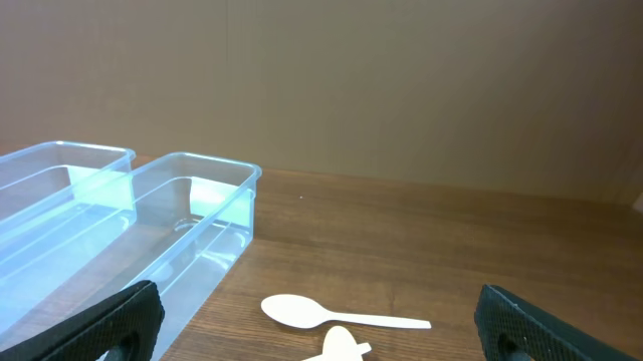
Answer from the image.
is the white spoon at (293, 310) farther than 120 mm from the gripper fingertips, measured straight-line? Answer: yes
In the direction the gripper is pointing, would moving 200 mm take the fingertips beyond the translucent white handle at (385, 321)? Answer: yes
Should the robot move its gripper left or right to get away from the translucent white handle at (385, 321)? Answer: left
